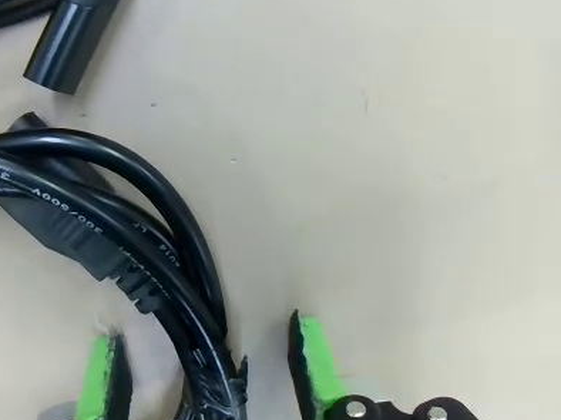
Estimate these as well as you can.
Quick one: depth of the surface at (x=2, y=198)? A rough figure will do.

5 inches.

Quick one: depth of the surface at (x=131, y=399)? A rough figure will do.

6 inches.

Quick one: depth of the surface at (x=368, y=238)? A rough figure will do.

6 inches.

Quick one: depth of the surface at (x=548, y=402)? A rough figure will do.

7 inches.

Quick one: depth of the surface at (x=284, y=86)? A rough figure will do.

5 inches.

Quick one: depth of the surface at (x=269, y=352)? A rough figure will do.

6 inches.

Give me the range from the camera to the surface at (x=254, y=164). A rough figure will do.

6 inches.

